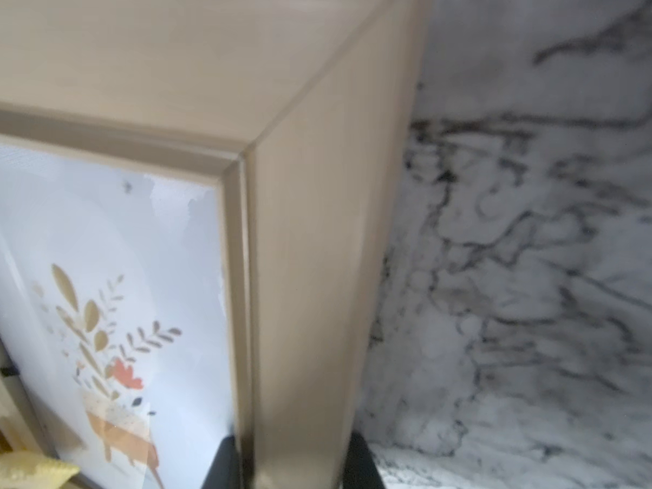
> The surface at (221, 359) is how far from the camera? Tell me briefly.
The depth is 8.0cm.
> The surface at (167, 431) is how far from the camera? Tell me briefly.
The depth is 10.2cm.
> The surface at (11, 296) is how far from the camera? Tell me briefly.
The depth is 9.9cm.
> The surface at (227, 180) is how far from the camera? Tell me briefly.
The depth is 5.2cm.
> The surface at (16, 130) is how far from the camera? Tell me briefly.
The depth is 5.8cm.
> The surface at (184, 475) is how far from the camera? Tell me briefly.
The depth is 11.1cm.
> the depth at the surface at (601, 471)? Tell me briefly.
Depth: 7.2cm.
